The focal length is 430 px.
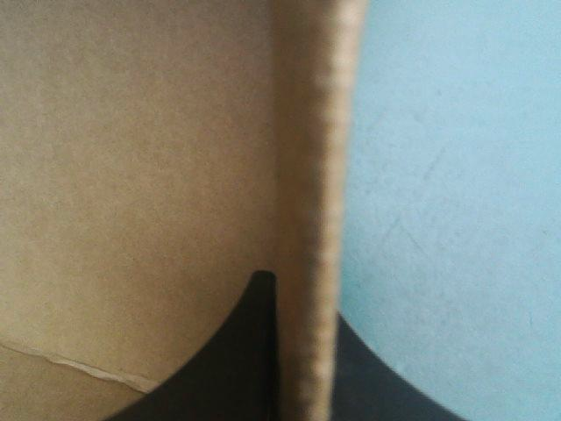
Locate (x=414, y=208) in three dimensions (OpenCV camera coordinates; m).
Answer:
(0.085, 0.012, 0.274)

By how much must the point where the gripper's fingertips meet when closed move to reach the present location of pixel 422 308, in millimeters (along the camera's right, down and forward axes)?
(86, 40, 144)

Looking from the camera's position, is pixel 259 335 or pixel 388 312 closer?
pixel 259 335

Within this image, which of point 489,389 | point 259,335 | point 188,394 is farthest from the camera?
point 489,389

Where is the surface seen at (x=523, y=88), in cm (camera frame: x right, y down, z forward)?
(15.7, -6.6, 28.1)

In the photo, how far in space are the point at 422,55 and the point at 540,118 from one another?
0.08 m

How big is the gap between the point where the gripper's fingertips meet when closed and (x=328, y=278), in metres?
0.15

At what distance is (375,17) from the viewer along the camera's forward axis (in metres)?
0.29

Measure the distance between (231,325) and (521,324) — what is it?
0.781ft

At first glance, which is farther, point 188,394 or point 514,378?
point 514,378

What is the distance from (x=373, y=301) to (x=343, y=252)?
35 mm

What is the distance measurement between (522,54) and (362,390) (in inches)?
11.28

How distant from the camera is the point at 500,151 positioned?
0.906 feet

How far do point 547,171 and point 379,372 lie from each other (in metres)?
0.25

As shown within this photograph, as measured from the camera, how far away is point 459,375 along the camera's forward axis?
0.26 m

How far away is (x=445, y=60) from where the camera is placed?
28.7cm

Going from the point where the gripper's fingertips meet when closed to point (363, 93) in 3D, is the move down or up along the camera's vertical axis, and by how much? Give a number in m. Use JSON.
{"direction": "up", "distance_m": 0.096}

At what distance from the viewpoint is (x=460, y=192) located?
27.4 centimetres

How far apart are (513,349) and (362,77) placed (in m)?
0.19

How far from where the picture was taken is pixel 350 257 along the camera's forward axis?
0.27 meters

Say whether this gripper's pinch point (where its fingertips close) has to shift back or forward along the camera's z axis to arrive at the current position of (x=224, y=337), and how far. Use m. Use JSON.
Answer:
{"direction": "back", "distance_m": 0.039}

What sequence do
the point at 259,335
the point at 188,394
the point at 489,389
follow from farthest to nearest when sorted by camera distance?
the point at 489,389 → the point at 259,335 → the point at 188,394

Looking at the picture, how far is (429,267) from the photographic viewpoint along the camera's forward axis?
0.883 ft

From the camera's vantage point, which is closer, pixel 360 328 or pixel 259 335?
pixel 259 335

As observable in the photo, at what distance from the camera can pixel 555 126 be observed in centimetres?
27.6

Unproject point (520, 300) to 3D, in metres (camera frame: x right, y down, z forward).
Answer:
(0.145, 0.066, 0.263)

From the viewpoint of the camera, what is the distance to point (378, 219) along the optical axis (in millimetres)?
274
